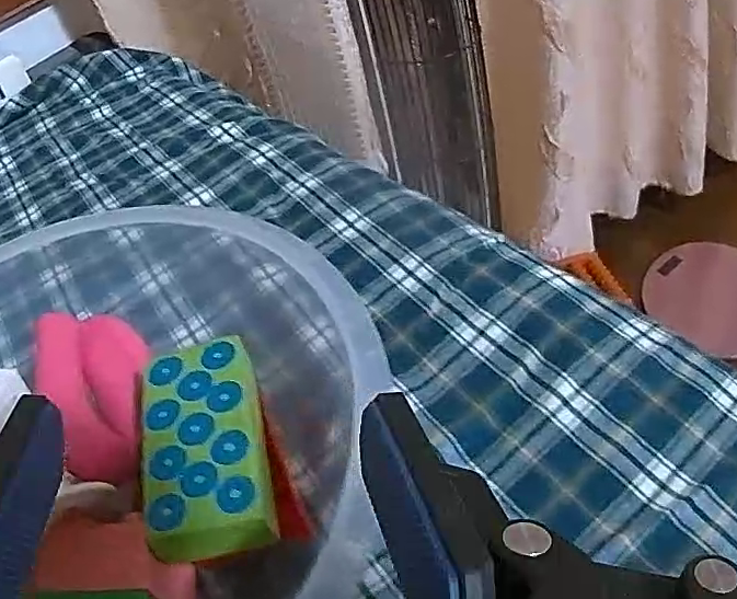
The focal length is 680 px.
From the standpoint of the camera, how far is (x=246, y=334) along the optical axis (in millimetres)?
241

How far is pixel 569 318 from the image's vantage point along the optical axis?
214 millimetres

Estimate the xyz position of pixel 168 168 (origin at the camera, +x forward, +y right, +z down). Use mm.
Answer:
(337, -104, -69)

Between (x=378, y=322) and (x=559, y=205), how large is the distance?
801mm

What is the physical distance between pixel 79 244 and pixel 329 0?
1.075 ft

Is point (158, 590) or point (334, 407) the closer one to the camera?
point (158, 590)

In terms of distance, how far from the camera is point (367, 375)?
0.178 m

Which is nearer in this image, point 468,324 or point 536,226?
point 468,324

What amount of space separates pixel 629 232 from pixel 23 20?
1.138 m

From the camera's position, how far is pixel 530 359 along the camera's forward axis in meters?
0.207

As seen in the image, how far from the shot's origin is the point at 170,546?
0.481 feet

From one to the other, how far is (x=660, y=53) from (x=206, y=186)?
3.315 feet

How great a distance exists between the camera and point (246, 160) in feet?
1.060

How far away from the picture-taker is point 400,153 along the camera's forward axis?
2.200 feet

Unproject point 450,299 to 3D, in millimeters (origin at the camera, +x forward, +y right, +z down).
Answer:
(232, 28, 0)

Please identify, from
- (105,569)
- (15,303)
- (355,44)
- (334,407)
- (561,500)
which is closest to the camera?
(105,569)

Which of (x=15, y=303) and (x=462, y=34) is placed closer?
(x=15, y=303)

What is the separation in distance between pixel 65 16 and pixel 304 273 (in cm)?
47.7

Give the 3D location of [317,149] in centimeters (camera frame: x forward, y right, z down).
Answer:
(31.9, -2.4, -7.2)

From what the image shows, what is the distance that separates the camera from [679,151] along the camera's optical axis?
3.883 feet

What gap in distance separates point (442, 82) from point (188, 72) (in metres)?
0.290

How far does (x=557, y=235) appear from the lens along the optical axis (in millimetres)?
1029

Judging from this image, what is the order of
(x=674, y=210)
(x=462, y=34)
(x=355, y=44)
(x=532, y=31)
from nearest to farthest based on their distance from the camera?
(x=355, y=44)
(x=462, y=34)
(x=532, y=31)
(x=674, y=210)
